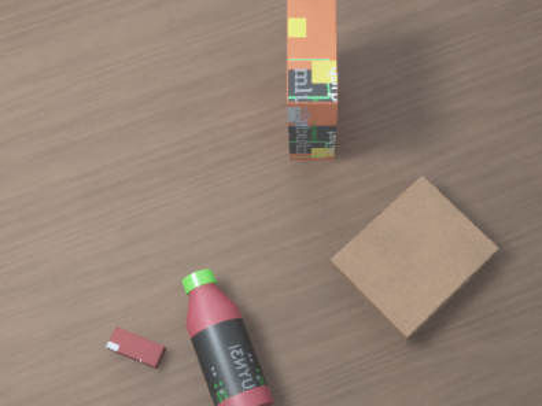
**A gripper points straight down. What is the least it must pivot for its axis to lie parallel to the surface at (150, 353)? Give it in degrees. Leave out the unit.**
89

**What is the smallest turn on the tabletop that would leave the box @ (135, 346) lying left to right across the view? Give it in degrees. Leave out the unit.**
22

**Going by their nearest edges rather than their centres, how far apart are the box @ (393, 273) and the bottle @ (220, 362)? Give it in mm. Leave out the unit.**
98

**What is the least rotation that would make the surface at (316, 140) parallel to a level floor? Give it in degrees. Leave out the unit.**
90

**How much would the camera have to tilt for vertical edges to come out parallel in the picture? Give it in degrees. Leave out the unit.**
71

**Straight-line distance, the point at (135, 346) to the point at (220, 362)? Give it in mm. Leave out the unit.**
93

